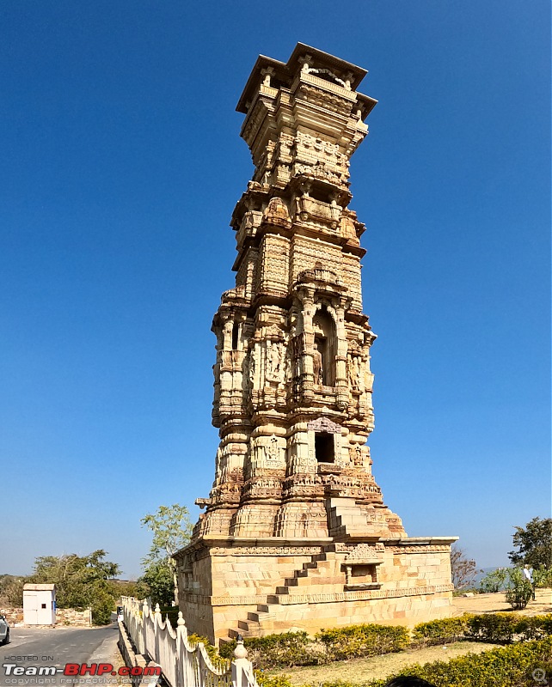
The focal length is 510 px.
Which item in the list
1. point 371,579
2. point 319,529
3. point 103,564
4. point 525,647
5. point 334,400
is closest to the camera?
point 525,647

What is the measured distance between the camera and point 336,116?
974 inches

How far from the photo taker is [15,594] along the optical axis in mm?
41500

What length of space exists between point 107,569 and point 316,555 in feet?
147

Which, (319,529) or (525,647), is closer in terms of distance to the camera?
(525,647)

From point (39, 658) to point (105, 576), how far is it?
37.5 meters

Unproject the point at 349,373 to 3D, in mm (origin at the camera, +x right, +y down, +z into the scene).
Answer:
(3078, 1242, 21469)

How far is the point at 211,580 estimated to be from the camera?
12.8 meters

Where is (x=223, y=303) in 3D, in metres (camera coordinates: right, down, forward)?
(-2.27, -1.72, 22.00)

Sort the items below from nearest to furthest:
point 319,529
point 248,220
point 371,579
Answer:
point 371,579 < point 319,529 < point 248,220

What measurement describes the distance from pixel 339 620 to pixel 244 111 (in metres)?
25.9

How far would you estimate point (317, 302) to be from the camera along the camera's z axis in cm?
2064

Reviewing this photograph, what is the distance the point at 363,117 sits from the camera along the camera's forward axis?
28312mm

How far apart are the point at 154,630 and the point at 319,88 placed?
23.1 metres

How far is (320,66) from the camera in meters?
25.6

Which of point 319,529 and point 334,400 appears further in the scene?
point 334,400

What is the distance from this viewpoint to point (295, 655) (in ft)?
34.2

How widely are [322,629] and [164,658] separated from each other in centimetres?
402

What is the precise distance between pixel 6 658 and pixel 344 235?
67.0 ft

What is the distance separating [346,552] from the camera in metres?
13.6

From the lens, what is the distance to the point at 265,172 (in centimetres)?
2478

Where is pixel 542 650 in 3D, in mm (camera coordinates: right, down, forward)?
(4797, 5523, 9211)

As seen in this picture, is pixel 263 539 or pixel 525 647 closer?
pixel 525 647
